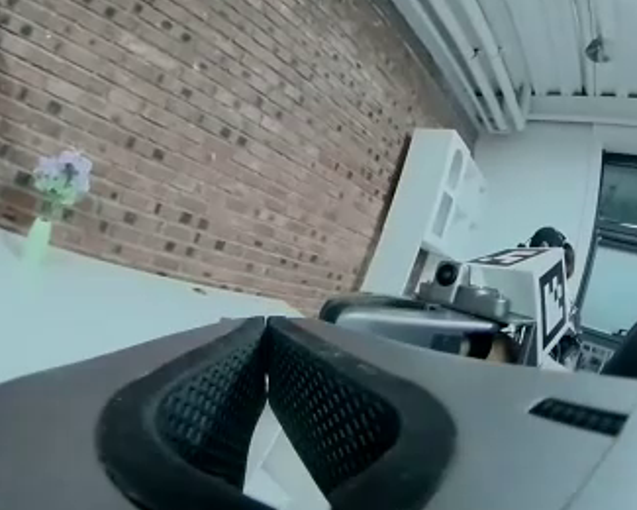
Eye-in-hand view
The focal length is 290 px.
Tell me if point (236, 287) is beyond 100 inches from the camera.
No.
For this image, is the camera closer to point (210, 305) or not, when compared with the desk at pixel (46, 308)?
No.
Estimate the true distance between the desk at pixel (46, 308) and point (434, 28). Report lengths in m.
2.441 metres.
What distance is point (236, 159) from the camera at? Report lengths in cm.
114.9 centimetres.
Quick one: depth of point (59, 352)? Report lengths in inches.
17.7 inches.
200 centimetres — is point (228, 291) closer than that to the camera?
Yes.
